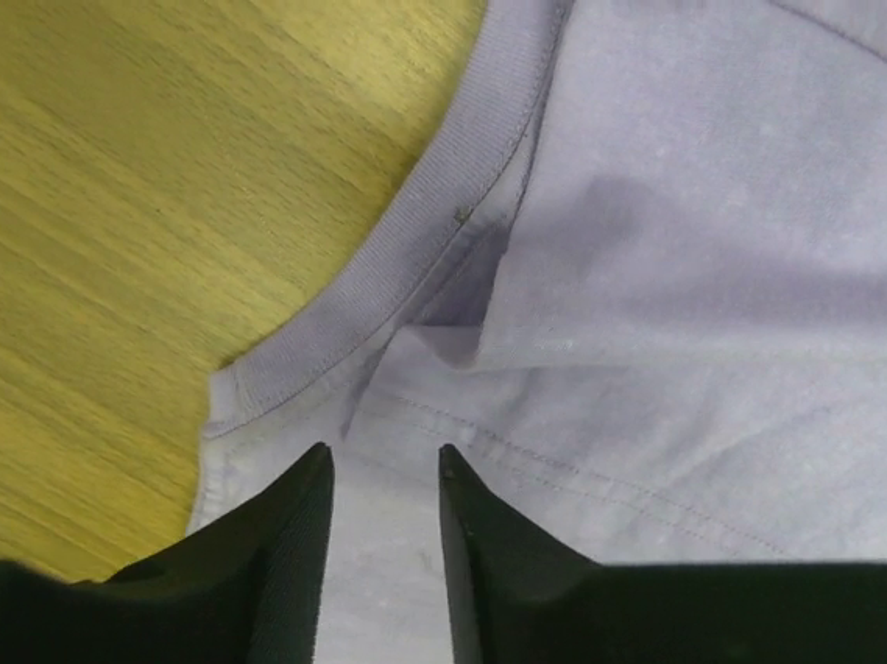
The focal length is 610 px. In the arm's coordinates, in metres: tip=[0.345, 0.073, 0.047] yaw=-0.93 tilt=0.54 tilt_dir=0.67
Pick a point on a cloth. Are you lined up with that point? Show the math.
Cloth: at (627, 287)
Where the gripper would land: (388, 409)
Gap right in the picture: about 0.064 m
Gap up in the picture: about 0.037 m
Picture right, in the arm's axes = (cos(yaw), sin(yaw)) = (cos(-0.93), sin(-0.93)) = (0.598, -0.802)
Picture up, in the arm's axes = (-sin(yaw), cos(yaw)) = (0.802, 0.598)
Move = gap right * picture right + gap up * picture up = 0.064 * (0.598, -0.802) + 0.037 * (0.802, 0.598) = (0.068, -0.029) m
Target = tip + move = (0.345, 0.073) + (0.068, -0.029) = (0.413, 0.044) m
Distance to move = sqrt(0.068^2 + (-0.029)^2) = 0.074 m
Lined up (within 0.02 m)? 0.074 >= 0.02, so no
